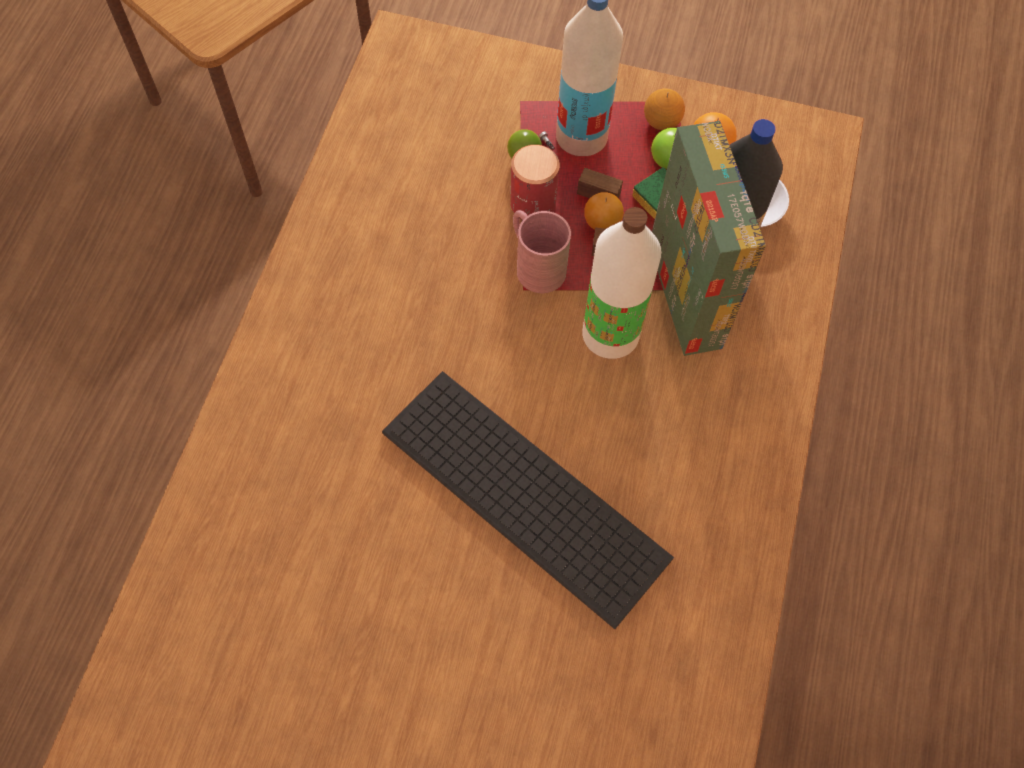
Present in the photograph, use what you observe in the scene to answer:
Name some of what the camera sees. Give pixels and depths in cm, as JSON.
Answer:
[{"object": "bottle", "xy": [621, 286], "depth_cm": 143.2}]

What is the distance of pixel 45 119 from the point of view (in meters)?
2.583

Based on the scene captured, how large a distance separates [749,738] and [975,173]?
1.716m

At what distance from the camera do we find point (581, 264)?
1.690m

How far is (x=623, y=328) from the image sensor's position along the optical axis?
1536 mm

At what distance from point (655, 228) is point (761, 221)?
0.547ft

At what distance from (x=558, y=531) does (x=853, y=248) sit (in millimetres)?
1320

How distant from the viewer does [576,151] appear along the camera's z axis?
177.2 centimetres

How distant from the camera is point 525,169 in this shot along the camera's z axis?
5.357 ft

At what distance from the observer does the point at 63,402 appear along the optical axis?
226.2cm

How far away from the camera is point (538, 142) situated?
173.6cm

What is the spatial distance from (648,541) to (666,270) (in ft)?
1.383

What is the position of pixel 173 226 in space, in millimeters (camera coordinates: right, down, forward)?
(-777, -362, 2457)

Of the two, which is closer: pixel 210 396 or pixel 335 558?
pixel 335 558

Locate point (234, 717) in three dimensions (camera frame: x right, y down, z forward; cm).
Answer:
(-36.0, 43.2, 138.7)

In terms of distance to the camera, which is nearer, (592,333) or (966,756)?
(592,333)

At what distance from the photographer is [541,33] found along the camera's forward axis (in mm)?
2727
